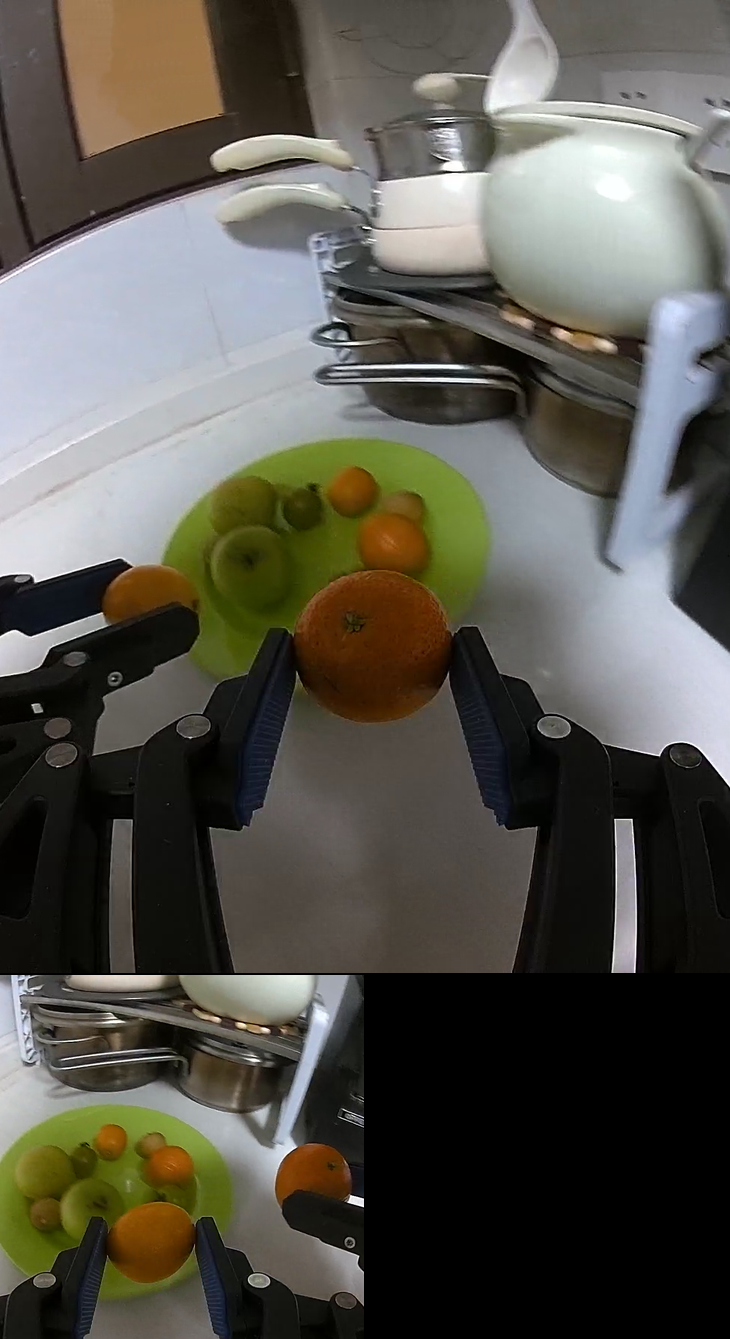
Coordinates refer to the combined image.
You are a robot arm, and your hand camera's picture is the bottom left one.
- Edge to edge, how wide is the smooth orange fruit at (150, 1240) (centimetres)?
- 3.7 centimetres
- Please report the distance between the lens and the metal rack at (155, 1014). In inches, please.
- 11.6 inches
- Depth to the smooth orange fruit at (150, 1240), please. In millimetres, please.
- 109 millimetres
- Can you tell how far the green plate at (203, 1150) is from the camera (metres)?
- 0.298 metres
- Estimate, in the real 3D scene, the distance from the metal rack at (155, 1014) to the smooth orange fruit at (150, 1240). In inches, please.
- 10.1 inches
